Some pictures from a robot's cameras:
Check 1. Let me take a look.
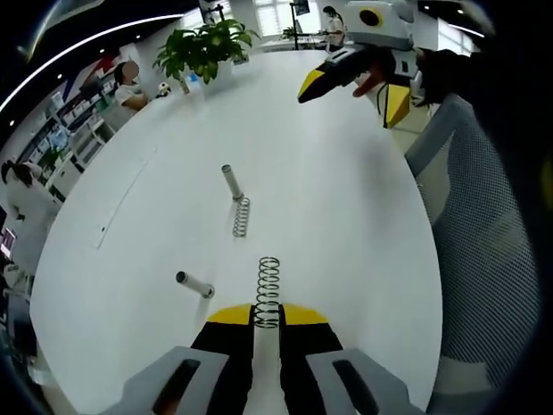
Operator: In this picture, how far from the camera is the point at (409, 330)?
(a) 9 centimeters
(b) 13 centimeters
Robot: b
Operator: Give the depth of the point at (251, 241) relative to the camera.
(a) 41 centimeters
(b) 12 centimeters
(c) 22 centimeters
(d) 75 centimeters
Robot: c
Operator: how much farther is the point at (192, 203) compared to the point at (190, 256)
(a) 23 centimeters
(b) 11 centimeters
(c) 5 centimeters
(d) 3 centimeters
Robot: c
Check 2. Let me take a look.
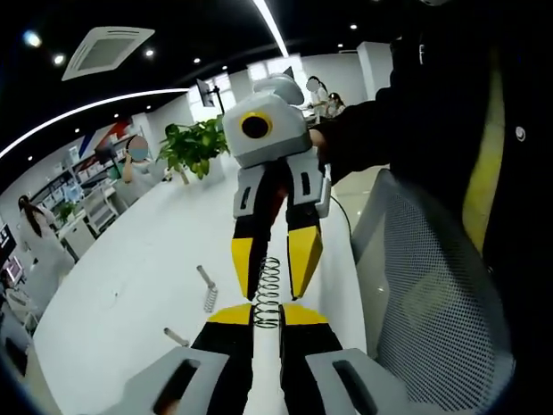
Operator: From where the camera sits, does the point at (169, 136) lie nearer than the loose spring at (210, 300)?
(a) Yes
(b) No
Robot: b
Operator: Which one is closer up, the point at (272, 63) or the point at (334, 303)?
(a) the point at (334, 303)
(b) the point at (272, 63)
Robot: a
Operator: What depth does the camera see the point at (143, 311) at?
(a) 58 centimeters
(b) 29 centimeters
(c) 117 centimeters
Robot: b
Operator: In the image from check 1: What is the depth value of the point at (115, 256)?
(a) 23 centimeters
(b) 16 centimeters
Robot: a
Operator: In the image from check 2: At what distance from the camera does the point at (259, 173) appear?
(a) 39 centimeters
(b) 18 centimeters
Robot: b
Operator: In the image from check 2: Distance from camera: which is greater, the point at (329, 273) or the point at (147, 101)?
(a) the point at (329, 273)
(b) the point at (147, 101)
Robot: b
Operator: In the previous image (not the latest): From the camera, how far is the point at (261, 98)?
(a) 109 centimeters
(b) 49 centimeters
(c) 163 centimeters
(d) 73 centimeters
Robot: b
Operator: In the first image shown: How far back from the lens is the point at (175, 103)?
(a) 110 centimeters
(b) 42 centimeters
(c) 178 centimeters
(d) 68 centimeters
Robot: d
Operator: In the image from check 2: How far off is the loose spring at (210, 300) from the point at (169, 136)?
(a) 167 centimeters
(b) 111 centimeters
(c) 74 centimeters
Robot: c
